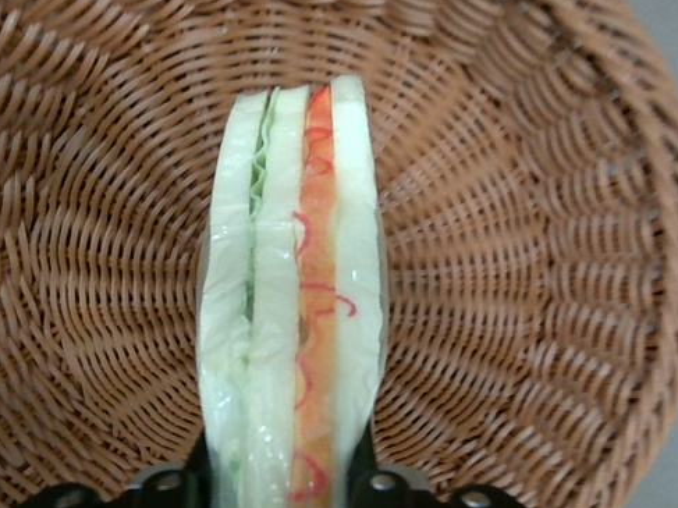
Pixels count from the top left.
1. How much distance separates the camera from the sandwich? Give it in m.
0.134
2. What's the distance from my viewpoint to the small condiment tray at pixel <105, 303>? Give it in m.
not in frame
